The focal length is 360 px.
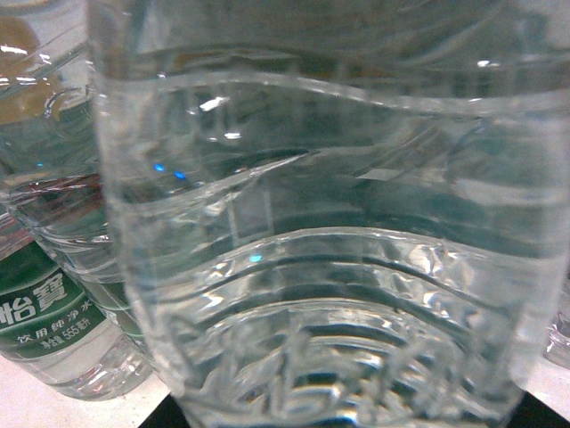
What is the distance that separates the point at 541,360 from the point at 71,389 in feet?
0.79

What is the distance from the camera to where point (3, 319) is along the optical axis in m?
0.13

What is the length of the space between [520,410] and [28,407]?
0.24 metres

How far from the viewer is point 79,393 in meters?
0.19

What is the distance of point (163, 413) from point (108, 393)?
166mm

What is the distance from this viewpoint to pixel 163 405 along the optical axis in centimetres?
6.2

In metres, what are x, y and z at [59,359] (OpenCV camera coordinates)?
(-0.101, 0.059, 0.154)

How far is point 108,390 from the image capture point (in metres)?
0.19

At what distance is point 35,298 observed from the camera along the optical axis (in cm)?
12.9

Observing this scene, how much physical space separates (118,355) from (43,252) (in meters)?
0.08

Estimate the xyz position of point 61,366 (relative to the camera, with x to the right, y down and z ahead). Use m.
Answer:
(-0.103, 0.064, 0.159)

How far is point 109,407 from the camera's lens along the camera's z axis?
0.634 feet

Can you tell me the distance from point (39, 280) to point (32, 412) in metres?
0.12

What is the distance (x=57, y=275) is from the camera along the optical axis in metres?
0.13

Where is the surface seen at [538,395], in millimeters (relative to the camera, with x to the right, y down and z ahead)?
(117, 82, 170)

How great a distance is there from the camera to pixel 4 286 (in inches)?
4.74

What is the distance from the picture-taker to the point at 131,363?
18.7cm
